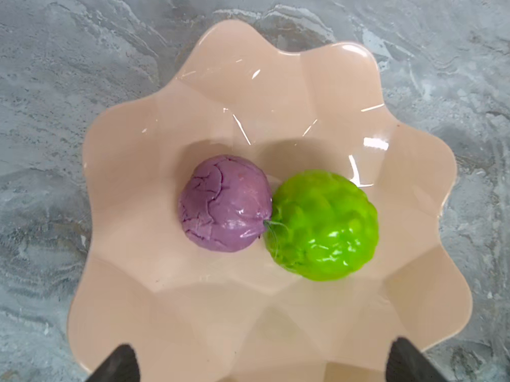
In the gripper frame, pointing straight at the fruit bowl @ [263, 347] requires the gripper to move down.
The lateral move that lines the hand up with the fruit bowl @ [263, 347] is 0.3 centimeters right.
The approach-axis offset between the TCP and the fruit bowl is 9.3 centimeters.
